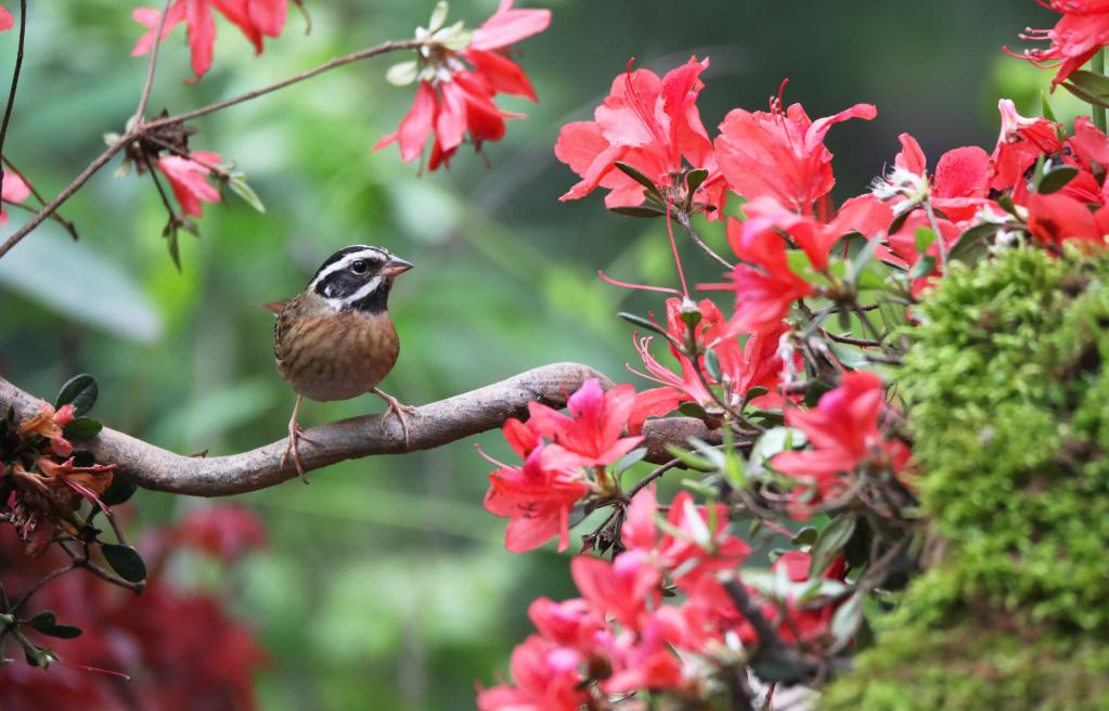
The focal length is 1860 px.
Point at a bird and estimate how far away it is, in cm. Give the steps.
Pixel: (339, 335)
Edges: (299, 475), (366, 244)
Apparent size = √((366 − 299)² + (475 − 244)²) = 241 px
Physical size ≈ 11.4 cm
Depth = focal length × physical size ÷ apparent size = 1860 × 11.4 ÷ 241 = 88.0 cm
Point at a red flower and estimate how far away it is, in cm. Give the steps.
Pixel: (643, 139)
Edges: (570, 168), (699, 114)
Apparent size = √((699 − 570)² + (168 − 114)²) = 140 px
Physical size ≈ 4.6 cm
Depth = focal length × physical size ÷ apparent size = 1860 × 4.6 ÷ 140 = 61.1 cm
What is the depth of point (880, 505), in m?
0.516
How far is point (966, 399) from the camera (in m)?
0.503
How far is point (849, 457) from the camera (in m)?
0.498
